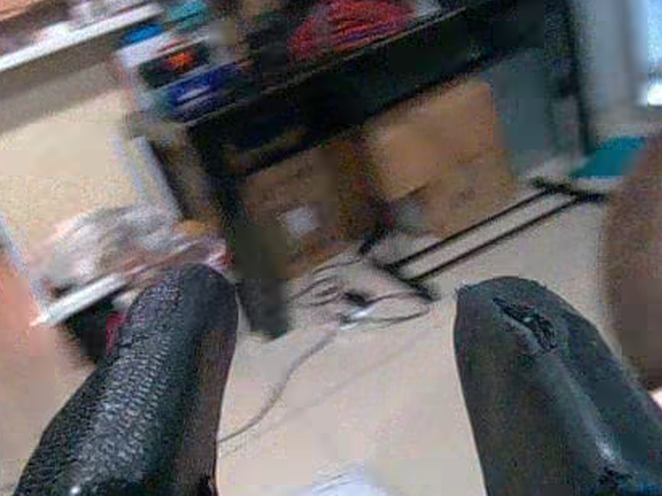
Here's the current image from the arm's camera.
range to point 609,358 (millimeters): 72
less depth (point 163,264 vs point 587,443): point 587,443
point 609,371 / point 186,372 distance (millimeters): 44
